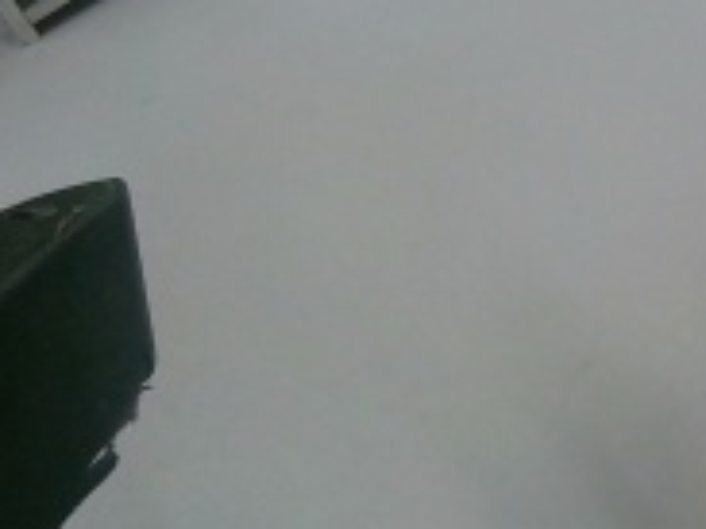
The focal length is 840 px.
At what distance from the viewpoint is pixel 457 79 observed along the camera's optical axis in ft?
0.864

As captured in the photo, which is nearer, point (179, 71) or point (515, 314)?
point (515, 314)

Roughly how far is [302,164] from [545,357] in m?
0.104

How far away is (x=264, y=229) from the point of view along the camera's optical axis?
24.7 centimetres

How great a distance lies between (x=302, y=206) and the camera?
249mm

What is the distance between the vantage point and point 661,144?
220 mm

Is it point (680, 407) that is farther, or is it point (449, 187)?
point (449, 187)

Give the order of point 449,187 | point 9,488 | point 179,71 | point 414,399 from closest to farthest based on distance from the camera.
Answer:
1. point 9,488
2. point 414,399
3. point 449,187
4. point 179,71

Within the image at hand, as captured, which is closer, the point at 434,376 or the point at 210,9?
the point at 434,376

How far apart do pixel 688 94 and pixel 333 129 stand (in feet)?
0.356

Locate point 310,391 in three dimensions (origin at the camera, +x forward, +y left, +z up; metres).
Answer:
(0.209, 0.009, -0.030)

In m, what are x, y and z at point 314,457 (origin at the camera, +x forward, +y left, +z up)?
(0.198, 0.008, -0.044)

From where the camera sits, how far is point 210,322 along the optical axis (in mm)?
233

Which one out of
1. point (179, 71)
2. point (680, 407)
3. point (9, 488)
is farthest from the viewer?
point (179, 71)

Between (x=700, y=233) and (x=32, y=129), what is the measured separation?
0.231 metres

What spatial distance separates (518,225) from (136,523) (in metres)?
0.115

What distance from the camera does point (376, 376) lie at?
20.5 cm

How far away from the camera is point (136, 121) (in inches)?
11.72

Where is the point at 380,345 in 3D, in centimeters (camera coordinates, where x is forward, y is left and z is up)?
(21.1, -0.8, -2.0)

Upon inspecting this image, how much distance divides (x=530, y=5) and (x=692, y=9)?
0.179 ft

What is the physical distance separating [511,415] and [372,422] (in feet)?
0.107

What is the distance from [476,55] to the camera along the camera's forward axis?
26.7 centimetres

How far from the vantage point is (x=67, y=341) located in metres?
0.079
